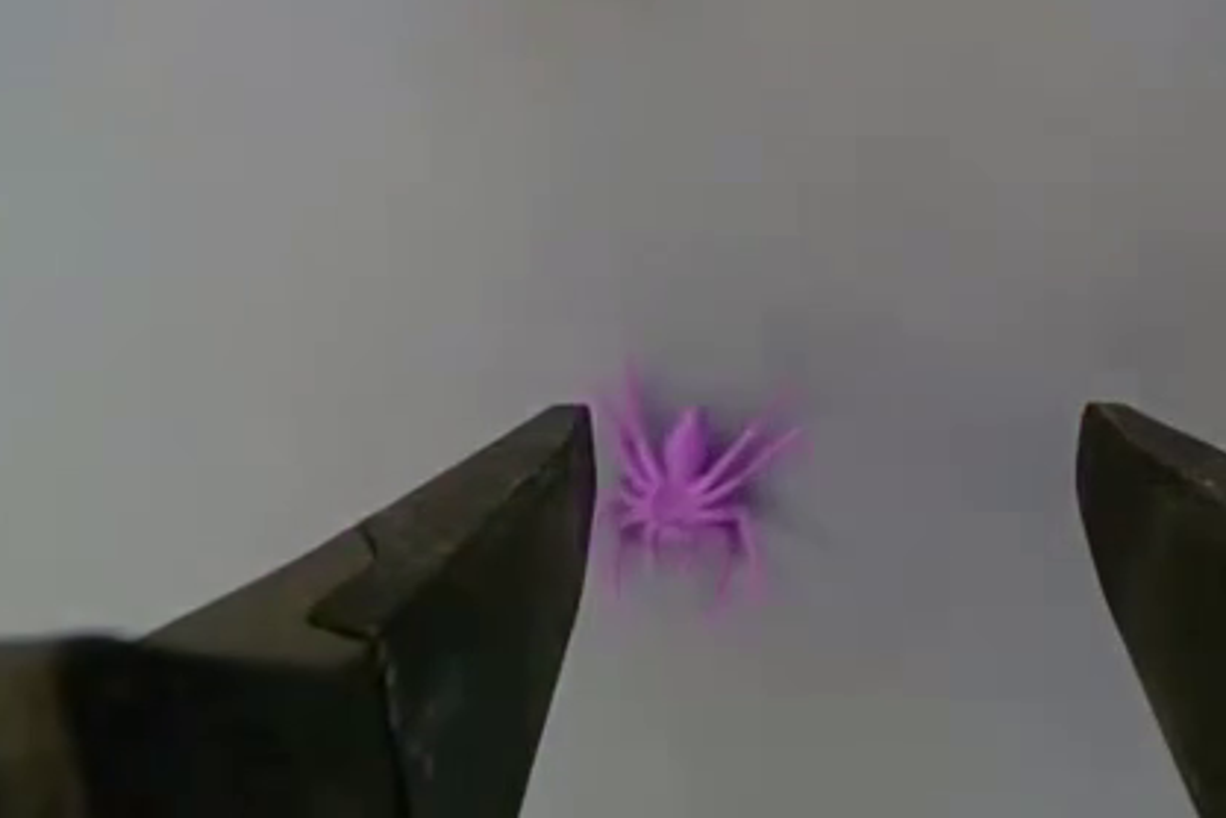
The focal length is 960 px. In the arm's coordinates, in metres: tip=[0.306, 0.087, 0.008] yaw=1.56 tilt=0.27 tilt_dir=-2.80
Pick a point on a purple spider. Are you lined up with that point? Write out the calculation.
Purple spider: at (680, 498)
Where the gripper would land: (847, 417)
Offset right in the picture ≈ -0.021 m
Offset up in the picture ≈ -0.011 m
Picture right, in the arm's axes = (cos(yaw), sin(yaw)) = (cos(1.56), sin(1.56)) = (0.011, 1.000)
Picture up, in the arm's axes = (-sin(yaw), cos(yaw)) = (-1.000, 0.011)
Move = offset right × picture right + offset up × picture up = -0.021 × (0.011, 1.000) + (-0.011) × (-1.000, 0.011) = (0.011, -0.021) m
Goal = tip + move = (0.306, 0.087) + (0.011, -0.021) = (0.317, 0.066) m
Length of the move = √(0.011² + (-0.021)²) = 0.024 m
Lined up (within 0.02 m)? 0.024 ≥ 0.02, so no
